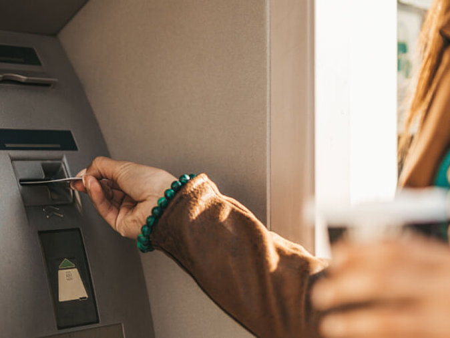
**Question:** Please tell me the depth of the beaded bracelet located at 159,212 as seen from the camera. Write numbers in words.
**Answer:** Seventy-one centimetres

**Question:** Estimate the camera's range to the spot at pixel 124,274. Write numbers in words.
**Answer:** Eighty-six centimetres

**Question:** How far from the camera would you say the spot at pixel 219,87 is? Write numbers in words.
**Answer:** Seventy-eight centimetres

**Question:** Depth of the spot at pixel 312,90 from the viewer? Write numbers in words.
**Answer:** Sixty-nine centimetres

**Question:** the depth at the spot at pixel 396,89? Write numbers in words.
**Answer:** Seventy-three centimetres

